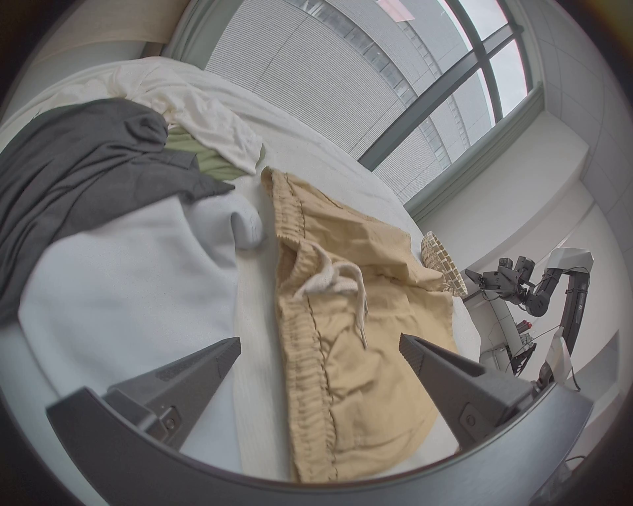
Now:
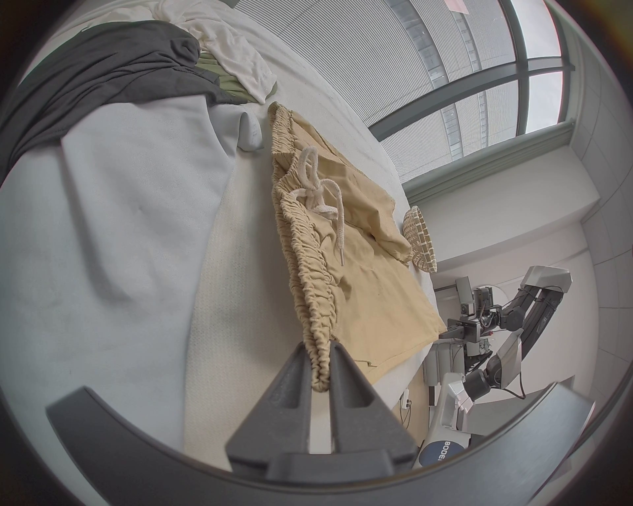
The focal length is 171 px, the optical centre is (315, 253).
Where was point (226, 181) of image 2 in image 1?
[233, 309]
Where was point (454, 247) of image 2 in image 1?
[471, 252]
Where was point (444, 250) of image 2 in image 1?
[464, 258]
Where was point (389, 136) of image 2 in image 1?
[379, 164]
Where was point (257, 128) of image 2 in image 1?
[255, 219]
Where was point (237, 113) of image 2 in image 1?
[224, 213]
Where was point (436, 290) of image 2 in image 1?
[465, 300]
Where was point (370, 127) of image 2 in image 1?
[360, 161]
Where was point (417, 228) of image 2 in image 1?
[439, 256]
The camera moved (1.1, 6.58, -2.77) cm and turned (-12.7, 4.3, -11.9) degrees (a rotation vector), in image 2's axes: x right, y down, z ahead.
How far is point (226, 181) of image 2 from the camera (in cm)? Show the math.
Same point in image 1: (233, 309)
Lens distortion: too large to triangulate
Estimated depth ≈ 13.6 cm
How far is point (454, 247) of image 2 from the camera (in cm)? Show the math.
Same point in image 1: (471, 252)
Lens distortion: too large to triangulate
Estimated depth ≈ 159.1 cm
